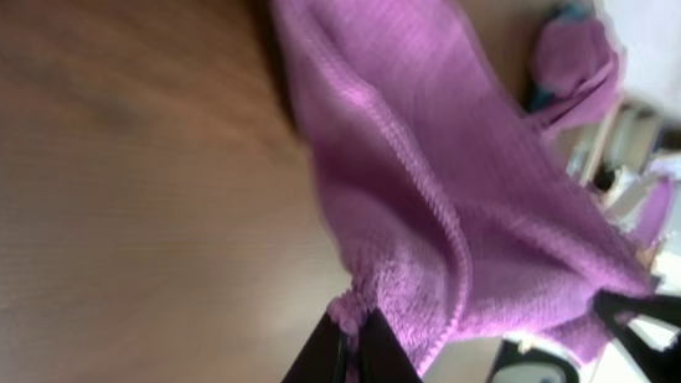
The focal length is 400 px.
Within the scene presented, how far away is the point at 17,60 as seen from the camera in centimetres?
12.8

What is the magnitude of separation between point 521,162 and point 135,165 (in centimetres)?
19.6

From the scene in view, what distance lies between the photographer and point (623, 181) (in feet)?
3.96

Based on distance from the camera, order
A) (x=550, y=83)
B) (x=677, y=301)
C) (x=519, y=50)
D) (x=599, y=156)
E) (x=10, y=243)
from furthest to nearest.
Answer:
1. (x=599, y=156)
2. (x=550, y=83)
3. (x=519, y=50)
4. (x=677, y=301)
5. (x=10, y=243)

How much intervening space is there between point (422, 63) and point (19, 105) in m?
0.22

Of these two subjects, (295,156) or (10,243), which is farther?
(295,156)

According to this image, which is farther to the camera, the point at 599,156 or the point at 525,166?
the point at 599,156

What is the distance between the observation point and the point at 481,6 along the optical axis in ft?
1.13

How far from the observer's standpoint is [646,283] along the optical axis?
9.02 inches

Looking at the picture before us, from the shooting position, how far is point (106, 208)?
16.4 cm

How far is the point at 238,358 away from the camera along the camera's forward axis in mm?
257

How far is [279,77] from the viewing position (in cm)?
20.8

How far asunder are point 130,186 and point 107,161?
15 millimetres

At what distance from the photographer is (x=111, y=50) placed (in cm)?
14.6

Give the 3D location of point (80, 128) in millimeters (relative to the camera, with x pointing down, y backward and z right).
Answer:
(-23, -148, -95)

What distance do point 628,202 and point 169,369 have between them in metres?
1.39

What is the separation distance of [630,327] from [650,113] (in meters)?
1.22

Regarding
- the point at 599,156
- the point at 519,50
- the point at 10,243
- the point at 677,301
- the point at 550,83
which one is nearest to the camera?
the point at 10,243

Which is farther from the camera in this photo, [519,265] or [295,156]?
[295,156]

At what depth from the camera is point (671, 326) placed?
0.22 m

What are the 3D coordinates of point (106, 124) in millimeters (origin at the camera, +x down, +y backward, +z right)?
(-26, -154, -89)

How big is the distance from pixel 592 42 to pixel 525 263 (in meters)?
0.36

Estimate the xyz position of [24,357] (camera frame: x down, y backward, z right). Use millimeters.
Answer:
(65, -160, -124)
